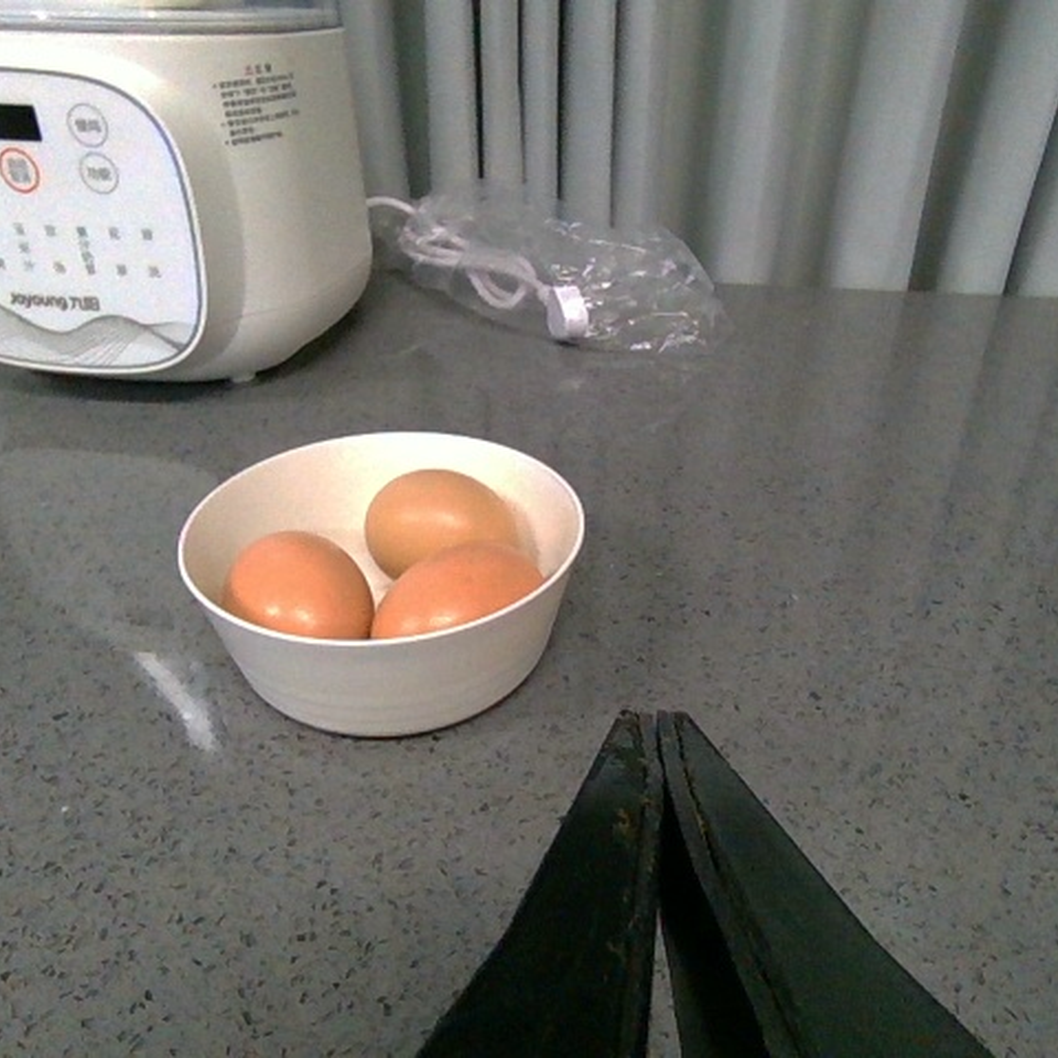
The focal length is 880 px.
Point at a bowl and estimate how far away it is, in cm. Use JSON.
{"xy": [371, 688], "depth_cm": 22.8}
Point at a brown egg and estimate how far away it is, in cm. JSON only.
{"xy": [292, 583], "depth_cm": 24.5}
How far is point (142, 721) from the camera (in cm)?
25.7
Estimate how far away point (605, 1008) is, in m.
0.060
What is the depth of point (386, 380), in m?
0.484
